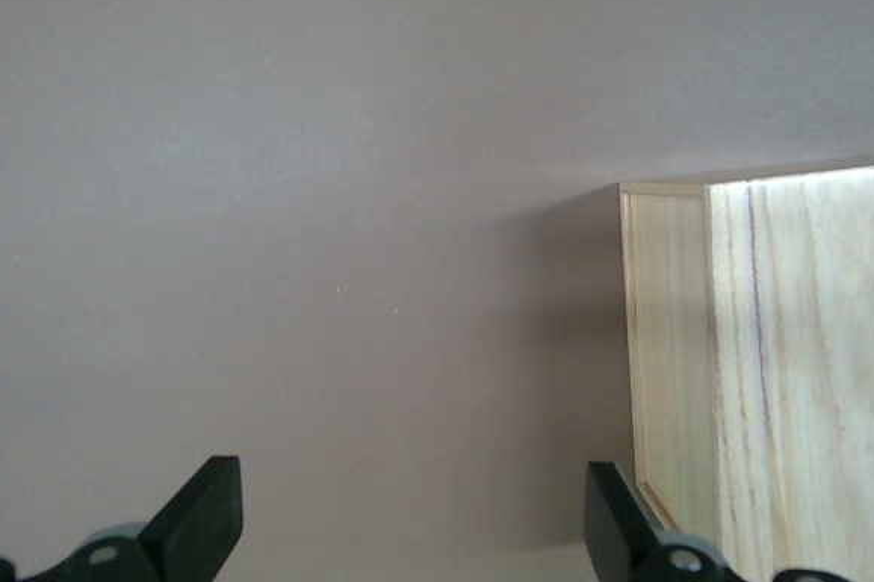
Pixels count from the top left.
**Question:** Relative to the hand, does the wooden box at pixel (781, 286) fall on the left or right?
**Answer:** right

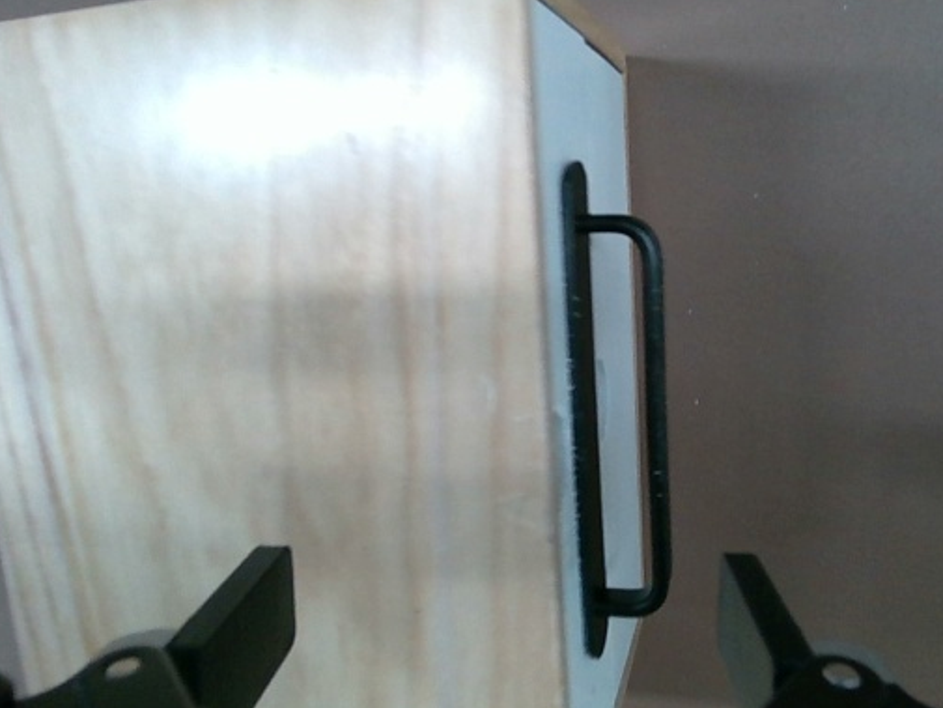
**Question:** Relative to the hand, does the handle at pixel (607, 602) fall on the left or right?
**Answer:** right

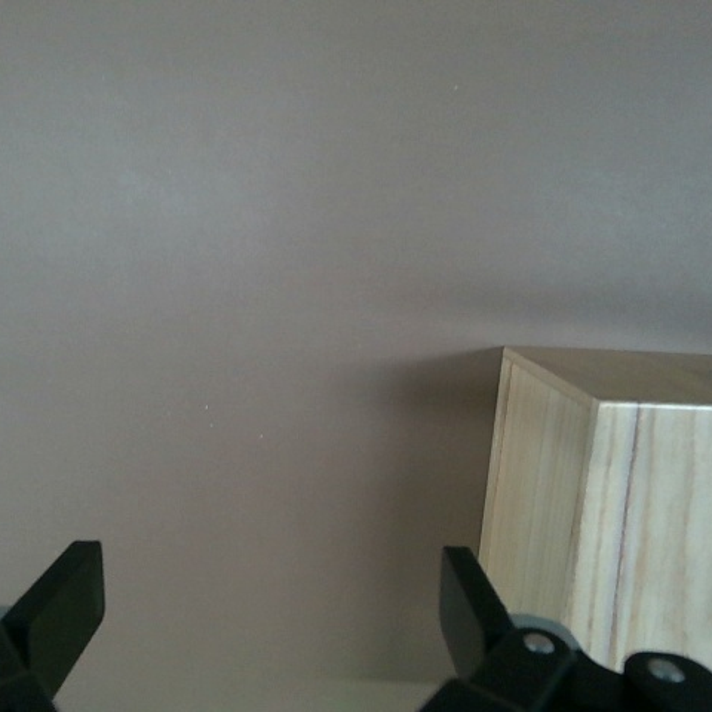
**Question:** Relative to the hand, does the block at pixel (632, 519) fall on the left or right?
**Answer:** right

